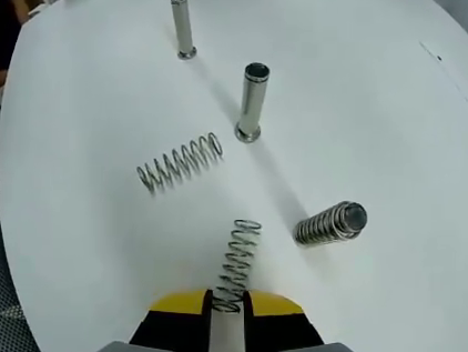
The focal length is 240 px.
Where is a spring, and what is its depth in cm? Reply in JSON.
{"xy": [238, 251], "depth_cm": 13.0}
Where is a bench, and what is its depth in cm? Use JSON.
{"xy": [357, 51], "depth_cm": 18.5}
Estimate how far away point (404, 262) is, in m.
0.124
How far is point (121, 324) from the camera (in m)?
0.116
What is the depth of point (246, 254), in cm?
13.0
